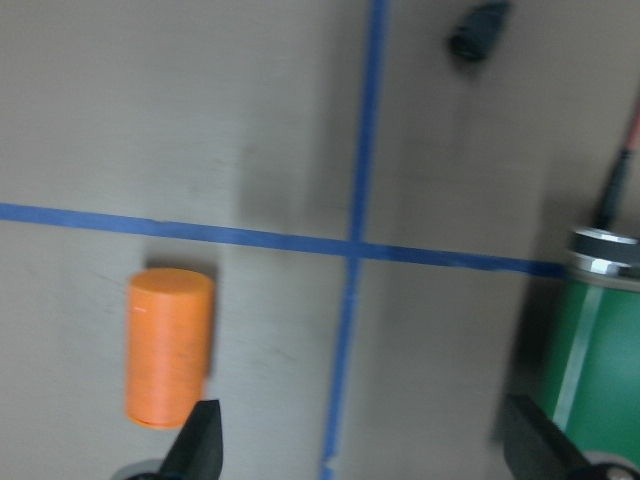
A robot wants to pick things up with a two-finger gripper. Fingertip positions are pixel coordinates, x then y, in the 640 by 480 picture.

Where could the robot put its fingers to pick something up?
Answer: [[118, 333], [228, 342]]

